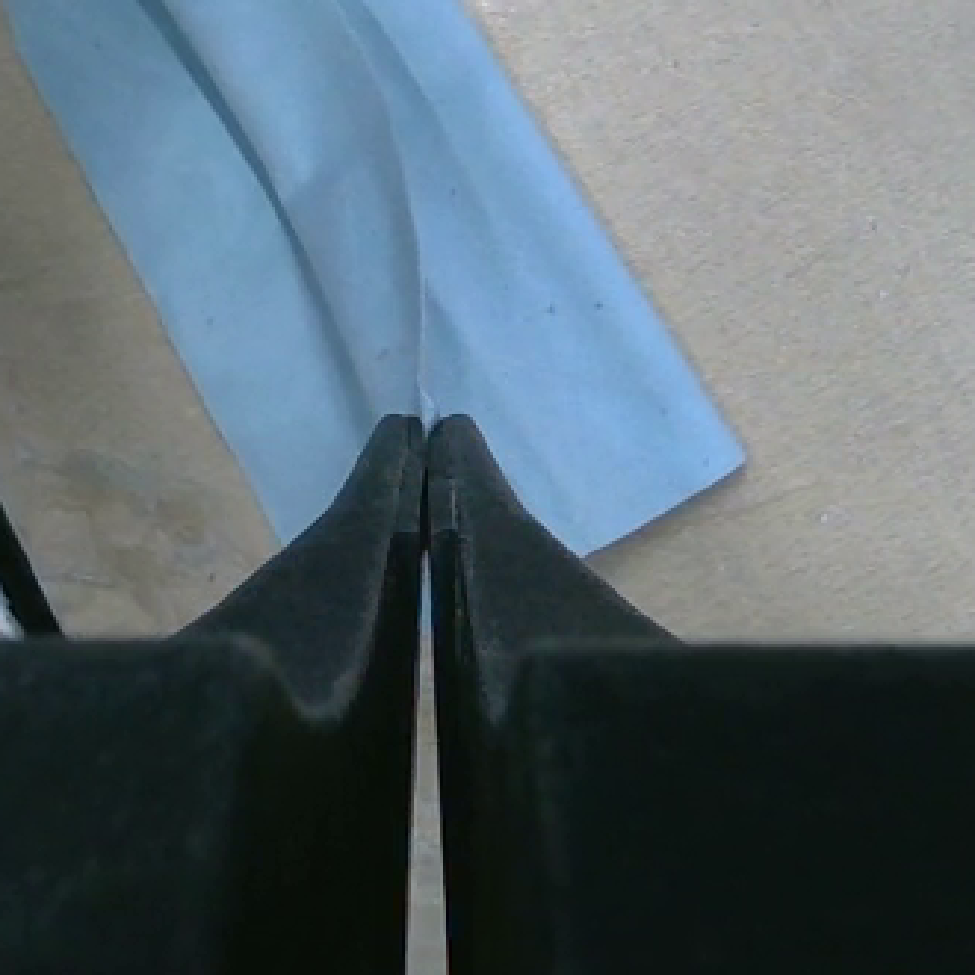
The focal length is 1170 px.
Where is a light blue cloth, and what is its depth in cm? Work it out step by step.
Location: (361, 240)
Endpoints: (161, 313), (512, 94)
Span in the image = √((512 - 161)² + (313 - 94)²) = 414 px
Actual span ≈ 6.6 cm
Depth = focal length × actual span / span in the image = 1170 × 6.6 / 414 = 18.7 cm
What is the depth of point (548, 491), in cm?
17.4
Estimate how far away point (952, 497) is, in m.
0.166
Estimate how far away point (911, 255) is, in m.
0.170
